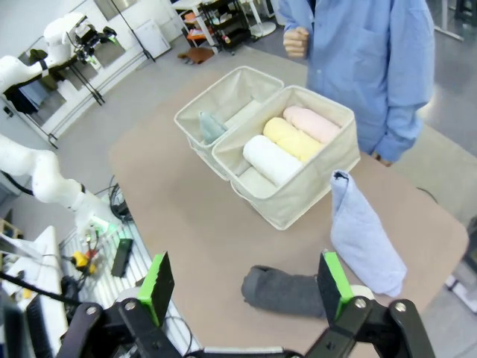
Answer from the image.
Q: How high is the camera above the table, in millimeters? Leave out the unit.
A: 561
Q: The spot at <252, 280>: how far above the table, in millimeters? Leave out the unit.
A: 80
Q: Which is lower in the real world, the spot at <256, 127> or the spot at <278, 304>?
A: spot at <278, 304>
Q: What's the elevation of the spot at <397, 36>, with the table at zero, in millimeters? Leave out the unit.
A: 249
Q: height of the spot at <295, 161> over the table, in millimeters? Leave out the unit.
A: 76
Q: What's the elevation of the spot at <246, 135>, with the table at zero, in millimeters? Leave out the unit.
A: 101
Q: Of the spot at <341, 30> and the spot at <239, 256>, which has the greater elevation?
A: spot at <341, 30>
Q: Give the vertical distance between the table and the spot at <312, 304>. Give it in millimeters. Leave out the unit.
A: 67
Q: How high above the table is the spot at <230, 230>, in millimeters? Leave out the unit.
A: 0
